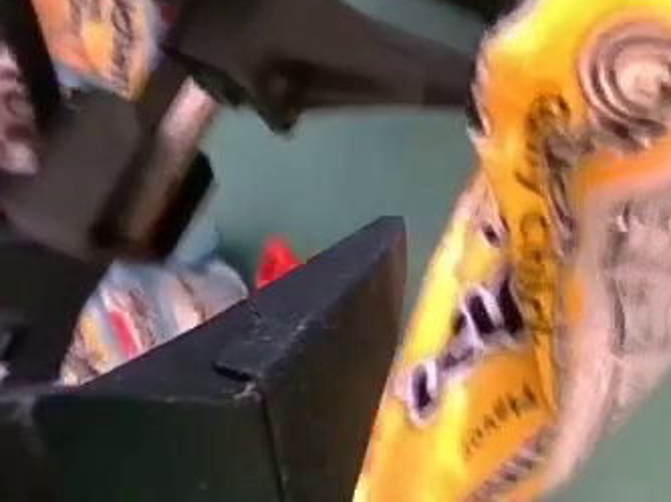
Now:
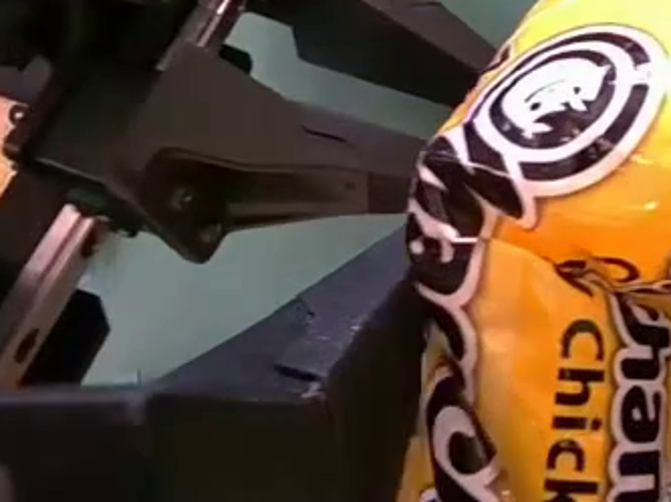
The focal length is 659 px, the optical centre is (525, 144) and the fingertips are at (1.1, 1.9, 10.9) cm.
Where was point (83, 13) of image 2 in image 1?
out of view
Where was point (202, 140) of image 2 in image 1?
[300, 44]
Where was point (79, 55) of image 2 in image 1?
out of view
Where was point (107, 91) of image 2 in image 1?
[228, 1]
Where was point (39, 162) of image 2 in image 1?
[182, 53]
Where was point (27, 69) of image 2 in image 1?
out of view
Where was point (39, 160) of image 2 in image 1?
[182, 51]
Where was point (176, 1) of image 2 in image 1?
out of view
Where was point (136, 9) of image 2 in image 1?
out of view
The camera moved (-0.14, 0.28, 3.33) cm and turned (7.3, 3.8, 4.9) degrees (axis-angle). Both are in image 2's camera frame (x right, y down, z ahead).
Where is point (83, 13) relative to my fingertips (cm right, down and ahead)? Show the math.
In image 1: out of view, so can't triangulate
Estimated depth ≈ 11.7 cm
Right of the camera = (x - centre x) · depth / focal length = (83 - 525) · 11.7 / 659 = -7.8 cm
Down from the camera = (y - centre y) · depth / focal length = (13 - 144) · 11.7 / 659 = -2.3 cm
Offset = (right, down, depth) - fingertips = (-7.8, -2.3, 11.7) - (1.1, 1.9, 10.9) = (-8.9, -4.2, 0.8) cm
If I closed now, would that point be between the fingertips? no
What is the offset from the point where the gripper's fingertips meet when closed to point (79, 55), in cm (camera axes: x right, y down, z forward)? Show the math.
In image 1: out of view, so can't triangulate
Estimated depth ≈ 11.8 cm
Right of the camera = (x - centre x) · depth / focal length = (79 - 525) · 11.8 / 659 = -8.0 cm
Down from the camera = (y - centre y) · depth / focal length = (55 - 144) · 11.8 / 659 = -1.6 cm
Offset = (right, down, depth) - fingertips = (-8.0, -1.6, 11.8) - (1.1, 1.9, 10.9) = (-9.1, -3.5, 0.9) cm
If I closed now, would that point be between the fingertips? no
